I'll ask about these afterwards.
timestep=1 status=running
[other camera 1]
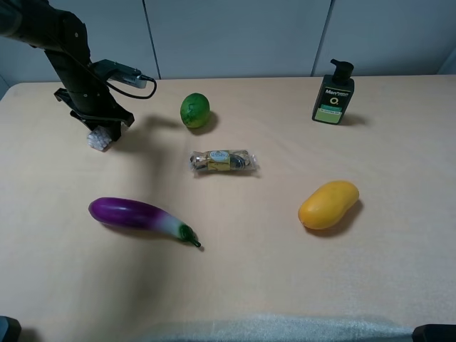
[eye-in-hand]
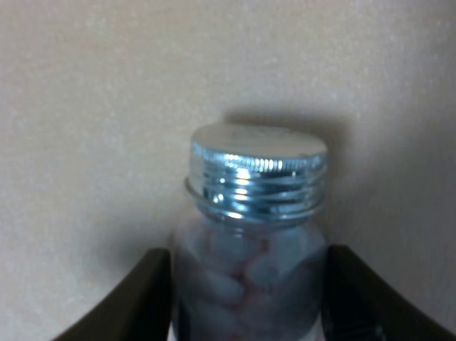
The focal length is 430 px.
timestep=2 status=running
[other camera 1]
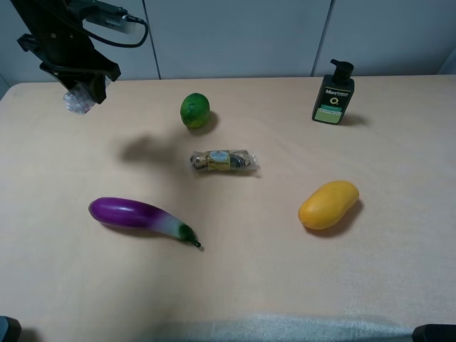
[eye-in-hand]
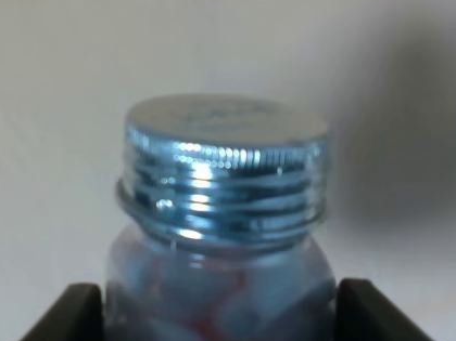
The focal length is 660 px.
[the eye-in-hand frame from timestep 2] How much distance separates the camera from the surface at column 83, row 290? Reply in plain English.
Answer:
The distance from the camera to the surface at column 83, row 290 is 11.4 centimeters.
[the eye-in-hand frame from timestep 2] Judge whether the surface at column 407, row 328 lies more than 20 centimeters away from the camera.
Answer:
no
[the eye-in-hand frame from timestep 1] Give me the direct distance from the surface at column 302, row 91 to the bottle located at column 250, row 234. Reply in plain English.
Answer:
As the crow flies, the surface at column 302, row 91 to the bottle located at column 250, row 234 is 4.9 centimeters.
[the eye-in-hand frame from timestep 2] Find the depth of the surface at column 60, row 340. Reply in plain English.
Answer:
The distance between the lens and the surface at column 60, row 340 is 9.6 centimeters.
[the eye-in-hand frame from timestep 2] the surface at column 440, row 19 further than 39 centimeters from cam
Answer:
no
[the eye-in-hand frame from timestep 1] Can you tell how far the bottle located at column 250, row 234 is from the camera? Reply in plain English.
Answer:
The camera sees the bottle located at column 250, row 234 at a depth of 9.3 centimeters.
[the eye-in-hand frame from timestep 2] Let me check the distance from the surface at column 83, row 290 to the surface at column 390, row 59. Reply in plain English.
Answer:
The actual distance between the surface at column 83, row 290 and the surface at column 390, row 59 is close to 13.6 centimeters.
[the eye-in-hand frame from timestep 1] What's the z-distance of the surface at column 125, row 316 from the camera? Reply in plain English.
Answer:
The surface at column 125, row 316 appears at a camera distance of 8.6 centimeters.
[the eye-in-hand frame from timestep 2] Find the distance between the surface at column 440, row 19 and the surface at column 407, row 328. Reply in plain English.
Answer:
The surface at column 440, row 19 and the surface at column 407, row 328 are 13.3 centimeters apart.
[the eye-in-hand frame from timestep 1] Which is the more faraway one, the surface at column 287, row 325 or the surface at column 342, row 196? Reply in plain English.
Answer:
Between the surface at column 287, row 325 and the surface at column 342, row 196, the one lying at greater depth is the surface at column 342, row 196.
